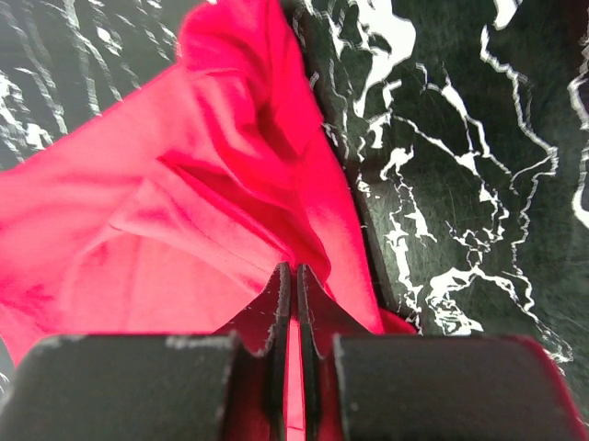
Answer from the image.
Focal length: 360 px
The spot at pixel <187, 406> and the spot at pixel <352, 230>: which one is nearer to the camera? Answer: spot at pixel <187, 406>
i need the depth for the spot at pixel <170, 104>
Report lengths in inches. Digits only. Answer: 9.4
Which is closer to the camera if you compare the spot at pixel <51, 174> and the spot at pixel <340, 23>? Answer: spot at pixel <340, 23>
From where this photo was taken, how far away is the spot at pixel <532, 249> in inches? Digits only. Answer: 7.2
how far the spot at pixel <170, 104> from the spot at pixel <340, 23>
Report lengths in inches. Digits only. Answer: 4.8
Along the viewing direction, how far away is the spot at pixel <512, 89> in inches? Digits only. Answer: 6.4
